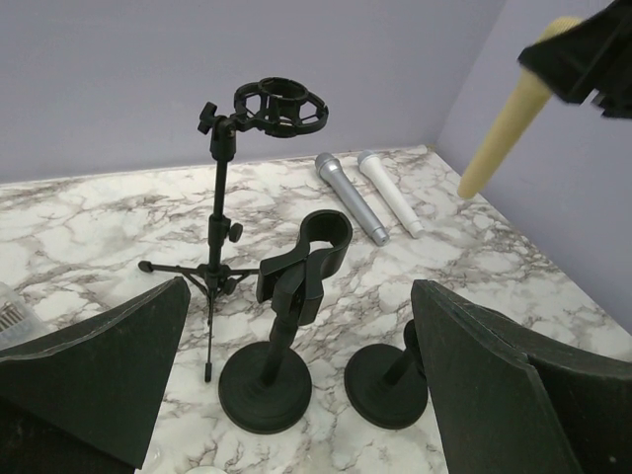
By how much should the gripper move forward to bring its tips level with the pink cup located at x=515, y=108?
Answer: I can't tell, because I don't see any pink cup.
